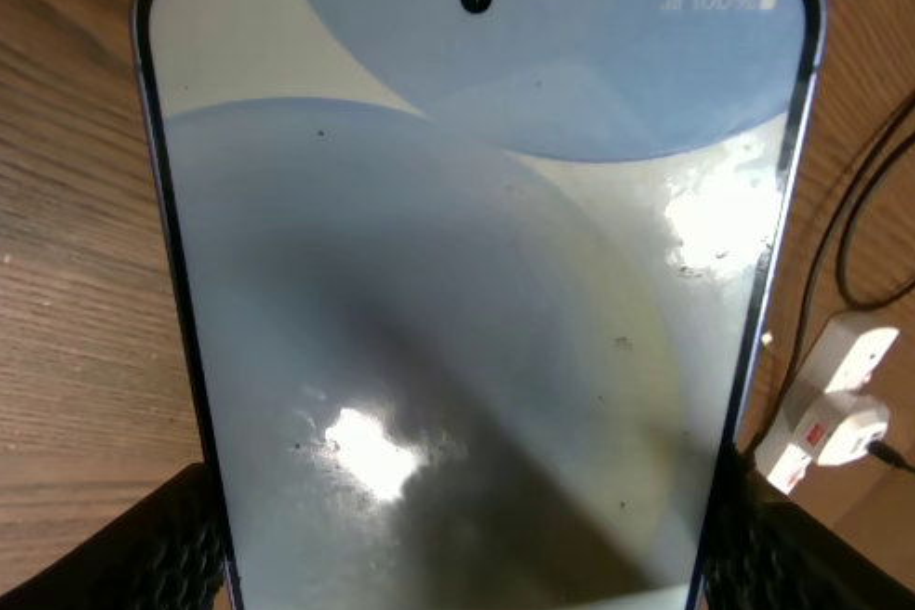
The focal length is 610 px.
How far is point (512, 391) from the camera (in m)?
0.08
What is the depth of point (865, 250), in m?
0.42
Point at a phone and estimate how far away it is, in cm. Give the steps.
Position in the image: (478, 285)
Edges: (175, 284), (770, 284)
Apparent span = 770 - 175 = 595 px
Actual span ≈ 7.6 cm
Distance from the camera = focal length · actual span / apparent span = 610 · 7.6 / 595 = 7.8 cm
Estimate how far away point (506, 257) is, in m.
0.08
